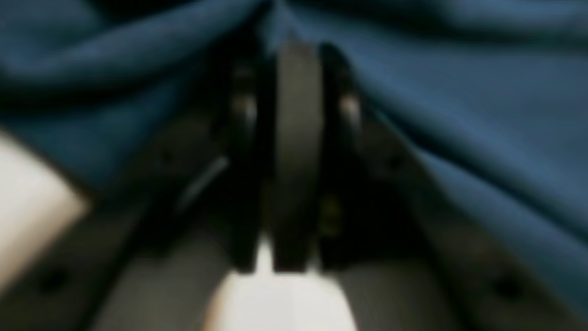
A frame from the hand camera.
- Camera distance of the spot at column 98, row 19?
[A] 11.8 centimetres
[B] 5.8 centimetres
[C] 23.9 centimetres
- [A]
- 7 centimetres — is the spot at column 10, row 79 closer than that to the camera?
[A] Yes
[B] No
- [B]
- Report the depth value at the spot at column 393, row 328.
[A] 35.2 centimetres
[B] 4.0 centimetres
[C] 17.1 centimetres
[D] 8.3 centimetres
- [D]
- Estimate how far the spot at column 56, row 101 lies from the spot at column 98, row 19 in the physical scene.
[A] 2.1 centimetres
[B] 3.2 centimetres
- [A]
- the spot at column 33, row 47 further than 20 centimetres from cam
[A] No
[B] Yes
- [A]
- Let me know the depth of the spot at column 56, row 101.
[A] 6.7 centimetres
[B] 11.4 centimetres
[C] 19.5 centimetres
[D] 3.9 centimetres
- [B]
